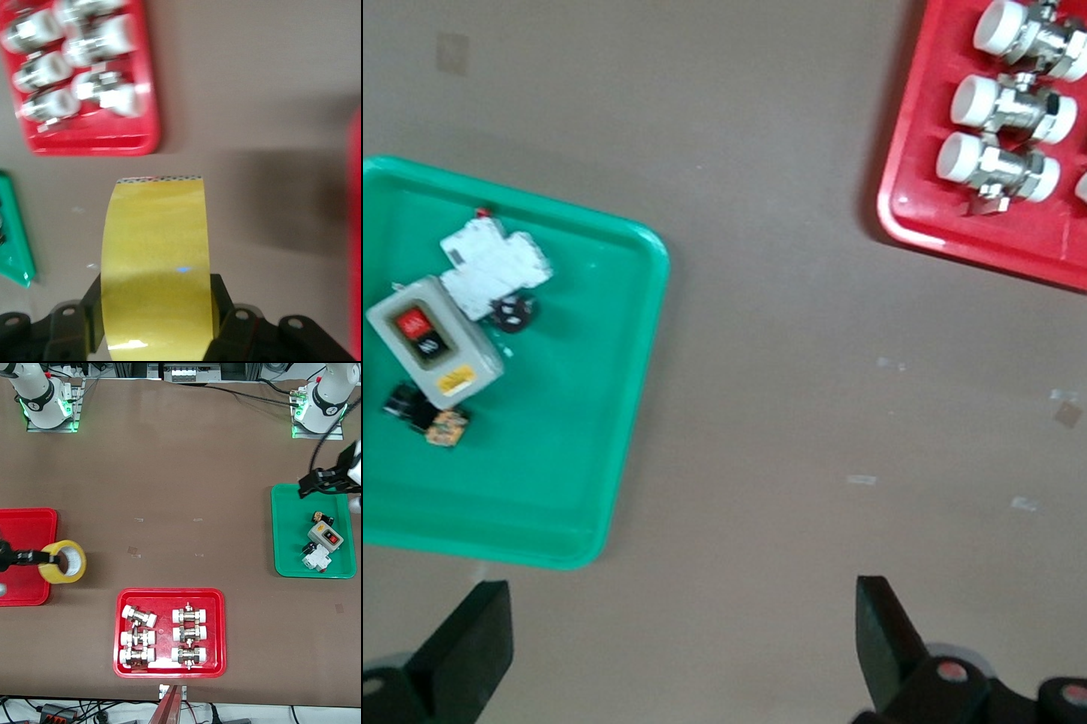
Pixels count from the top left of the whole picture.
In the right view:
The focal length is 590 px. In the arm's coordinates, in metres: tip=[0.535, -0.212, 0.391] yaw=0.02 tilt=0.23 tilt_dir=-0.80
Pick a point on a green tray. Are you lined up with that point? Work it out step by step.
Green tray: at (585, 393)
Going straight down, the gripper lands at: (646, 338)
Gap right in the image ≈ -0.059 m
Gap up in the image ≈ -0.054 m
Image right, in the arm's axes = (cos(yaw), sin(yaw)) = (cos(0.02), sin(0.02)) = (1.000, 0.020)
Image up, in the arm's axes = (-sin(yaw), cos(yaw)) = (-0.020, 1.000)
Move = gap right · image right + gap up · image up = -0.059 · (1.000, 0.020) + (-0.054) · (-0.020, 1.000) = (-0.058, -0.055) m
Goal = tip + move = (0.535, -0.212) + (-0.058, -0.055) = (0.477, -0.267) m
Length of the move = √((-0.058)² + (-0.055)²) = 0.080 m
Lined up (within 0.02 m)? 0.080 ≥ 0.02, so no
